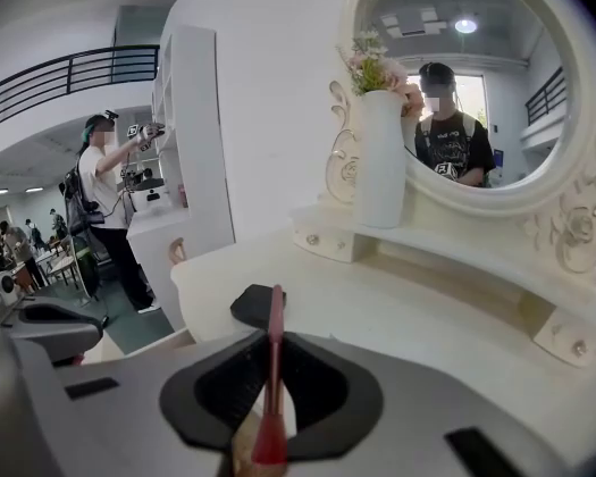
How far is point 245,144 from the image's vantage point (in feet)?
2.316

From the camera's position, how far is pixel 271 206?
703mm

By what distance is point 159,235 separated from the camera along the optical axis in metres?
0.740

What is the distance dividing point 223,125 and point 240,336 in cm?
105.2

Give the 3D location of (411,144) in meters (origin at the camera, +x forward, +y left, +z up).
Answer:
(0.313, -0.242, 0.199)

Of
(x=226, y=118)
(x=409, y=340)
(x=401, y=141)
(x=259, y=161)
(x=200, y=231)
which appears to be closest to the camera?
(x=409, y=340)

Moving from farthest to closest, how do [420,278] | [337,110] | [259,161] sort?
1. [259,161]
2. [337,110]
3. [420,278]

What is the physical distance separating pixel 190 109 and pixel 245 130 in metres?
0.374

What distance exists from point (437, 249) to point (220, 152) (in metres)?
1.044

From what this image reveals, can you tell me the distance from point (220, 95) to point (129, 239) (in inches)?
35.23

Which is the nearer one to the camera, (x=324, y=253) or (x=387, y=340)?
(x=387, y=340)

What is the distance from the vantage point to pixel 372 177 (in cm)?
29.2

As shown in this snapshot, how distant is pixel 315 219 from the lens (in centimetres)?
37.8

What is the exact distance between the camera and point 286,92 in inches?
18.43

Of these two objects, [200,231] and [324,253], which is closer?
[324,253]

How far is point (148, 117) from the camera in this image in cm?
200.3

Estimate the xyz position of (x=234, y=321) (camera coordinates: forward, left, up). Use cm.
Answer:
(21.9, 9.0, -12.0)

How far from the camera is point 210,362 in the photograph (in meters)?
0.059

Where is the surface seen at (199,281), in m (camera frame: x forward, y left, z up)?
(0.309, 0.201, -0.086)

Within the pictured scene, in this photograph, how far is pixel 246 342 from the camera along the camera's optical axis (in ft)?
0.278

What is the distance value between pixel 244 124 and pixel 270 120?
195mm

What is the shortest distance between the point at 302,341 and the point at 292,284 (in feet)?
0.701

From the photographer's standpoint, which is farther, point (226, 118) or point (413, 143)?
point (226, 118)
